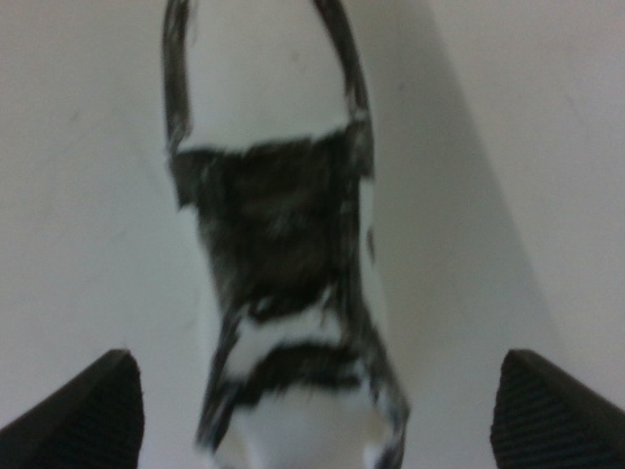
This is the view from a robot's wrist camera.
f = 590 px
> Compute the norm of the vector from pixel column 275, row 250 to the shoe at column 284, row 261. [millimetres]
3 mm
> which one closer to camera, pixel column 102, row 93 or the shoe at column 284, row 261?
the shoe at column 284, row 261
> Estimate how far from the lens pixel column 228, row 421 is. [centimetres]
13.3 cm
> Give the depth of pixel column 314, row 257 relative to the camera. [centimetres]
12.3 cm
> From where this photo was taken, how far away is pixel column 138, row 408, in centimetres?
11.4 cm
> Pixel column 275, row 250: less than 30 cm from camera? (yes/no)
yes
